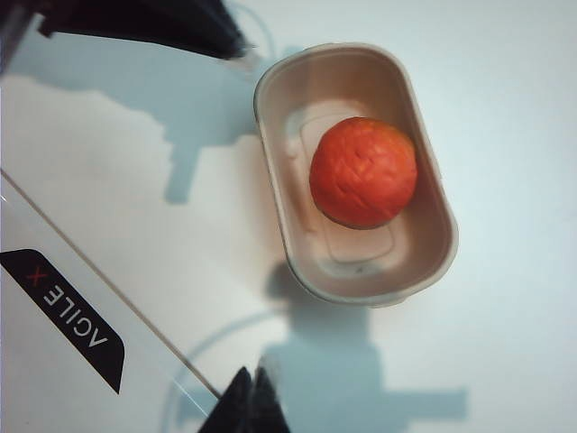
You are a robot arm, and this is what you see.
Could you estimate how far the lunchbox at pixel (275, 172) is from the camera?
In camera coordinates, the lunchbox at pixel (275, 172) has a depth of 11.2 in.
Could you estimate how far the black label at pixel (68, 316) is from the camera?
In camera coordinates, the black label at pixel (68, 316) has a depth of 12.2 in.
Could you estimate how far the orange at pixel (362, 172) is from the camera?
In camera coordinates, the orange at pixel (362, 172) has a depth of 10.2 in.
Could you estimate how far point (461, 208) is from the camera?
In camera coordinates, point (461, 208) has a depth of 12.7 in.
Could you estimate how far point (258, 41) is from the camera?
In camera coordinates, point (258, 41) has a depth of 14.4 in.
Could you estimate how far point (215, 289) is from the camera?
In camera coordinates, point (215, 289) has a depth of 12.3 in.
